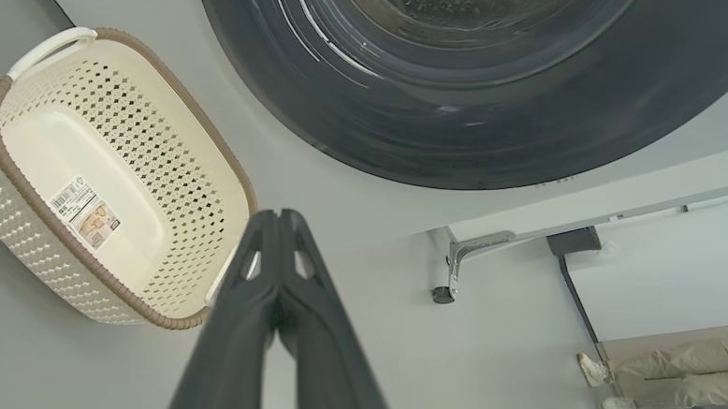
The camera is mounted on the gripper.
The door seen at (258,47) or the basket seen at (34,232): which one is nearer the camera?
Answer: the basket
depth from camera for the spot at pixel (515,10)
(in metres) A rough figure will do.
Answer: 0.44 metres
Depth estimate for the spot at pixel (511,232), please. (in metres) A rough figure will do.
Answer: 1.45 metres
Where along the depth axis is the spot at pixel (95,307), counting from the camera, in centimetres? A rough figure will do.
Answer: 40 centimetres
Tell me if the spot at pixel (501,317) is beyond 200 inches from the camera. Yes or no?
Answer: no
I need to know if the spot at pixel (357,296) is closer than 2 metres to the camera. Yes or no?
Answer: yes
